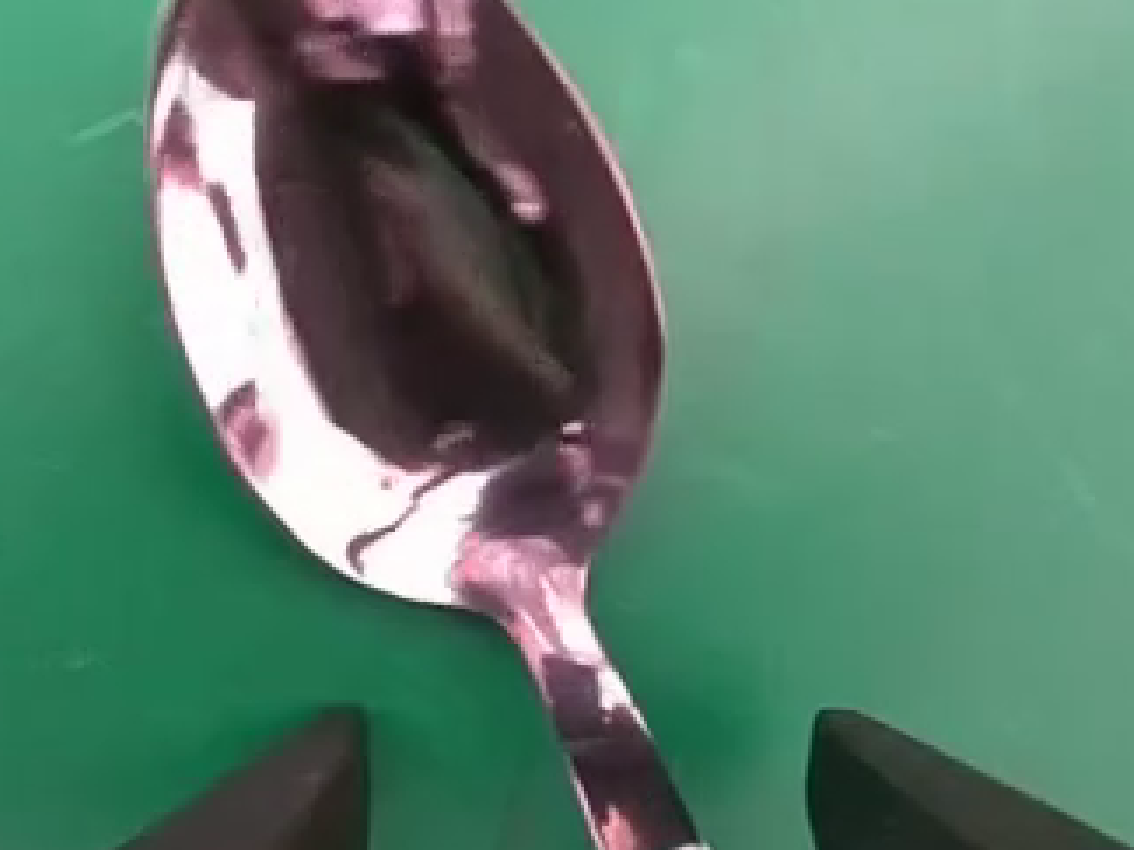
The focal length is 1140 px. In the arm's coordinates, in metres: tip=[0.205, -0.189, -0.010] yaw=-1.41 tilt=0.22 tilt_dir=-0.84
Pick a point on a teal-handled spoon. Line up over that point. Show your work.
Teal-handled spoon: pixel (477, 442)
Spot straight below the gripper: (594, 753)
Gap right in the picture ≈ -0.014 m
Gap up in the picture ≈ 0.033 m
Picture right, in the arm's axes = (cos(yaw), sin(yaw)) = (cos(-1.41), sin(-1.41)) = (0.160, -0.987)
Picture up, in the arm's axes = (-sin(yaw), cos(yaw)) = (0.987, 0.160)
Move = gap right * picture right + gap up * picture up = -0.014 * (0.160, -0.987) + 0.033 * (0.987, 0.160) = (0.030, 0.019) m
Target = tip + move = (0.205, -0.189) + (0.030, 0.019) = (0.235, -0.170) m
Distance to move = sqrt(0.030^2 + 0.019^2) = 0.036 m
Already lined up (within 0.02 m)? 0.036 >= 0.02, so no
